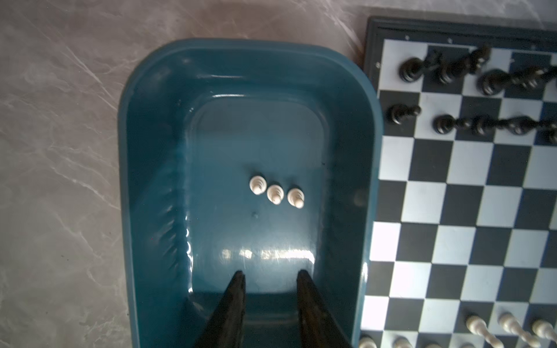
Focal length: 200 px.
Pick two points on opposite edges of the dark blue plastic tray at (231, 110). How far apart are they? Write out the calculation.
Real size ≈ 16.4 cm
Opposite edges: (121, 192), (376, 194)
Size in the image = sqrt((376 - 121)^2 + (194 - 192)^2) = 255 px
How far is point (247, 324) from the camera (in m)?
0.203
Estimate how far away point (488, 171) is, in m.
0.174
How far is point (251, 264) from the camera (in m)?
0.201
